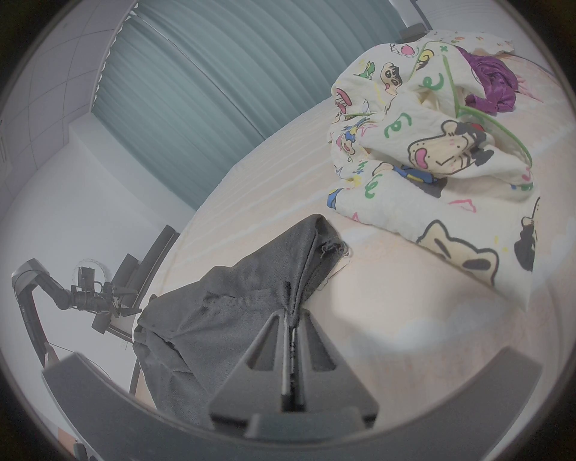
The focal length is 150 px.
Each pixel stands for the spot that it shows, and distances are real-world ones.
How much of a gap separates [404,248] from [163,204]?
2612 mm

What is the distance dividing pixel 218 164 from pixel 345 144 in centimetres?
188.3

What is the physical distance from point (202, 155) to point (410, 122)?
2.026 metres

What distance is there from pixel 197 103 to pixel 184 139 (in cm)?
46.5

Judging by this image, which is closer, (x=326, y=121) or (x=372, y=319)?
(x=372, y=319)

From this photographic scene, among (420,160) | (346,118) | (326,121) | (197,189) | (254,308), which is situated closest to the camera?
(420,160)

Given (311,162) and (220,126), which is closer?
(311,162)

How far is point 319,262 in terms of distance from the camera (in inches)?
4.25

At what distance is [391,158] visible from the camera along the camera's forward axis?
4.04 inches

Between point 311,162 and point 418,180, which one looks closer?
point 418,180

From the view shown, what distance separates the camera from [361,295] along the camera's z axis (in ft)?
0.285

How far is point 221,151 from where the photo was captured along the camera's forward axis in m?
1.530

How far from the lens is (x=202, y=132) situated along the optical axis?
136.4 centimetres

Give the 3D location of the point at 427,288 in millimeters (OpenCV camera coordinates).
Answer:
(76, 31, 64)

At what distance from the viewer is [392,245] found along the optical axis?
9.1cm

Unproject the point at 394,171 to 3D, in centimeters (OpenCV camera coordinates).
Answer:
(7.8, -4.4, 9.6)

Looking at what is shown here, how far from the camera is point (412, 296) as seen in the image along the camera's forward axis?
0.067 m

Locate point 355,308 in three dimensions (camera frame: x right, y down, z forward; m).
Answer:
(0.041, 0.047, 0.084)

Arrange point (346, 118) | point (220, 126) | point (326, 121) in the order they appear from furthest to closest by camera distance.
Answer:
point (220, 126), point (326, 121), point (346, 118)

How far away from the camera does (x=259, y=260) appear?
142 mm

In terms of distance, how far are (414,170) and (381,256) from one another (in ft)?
0.229

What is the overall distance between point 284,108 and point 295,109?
3.92 inches

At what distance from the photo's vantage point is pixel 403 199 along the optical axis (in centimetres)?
7.8
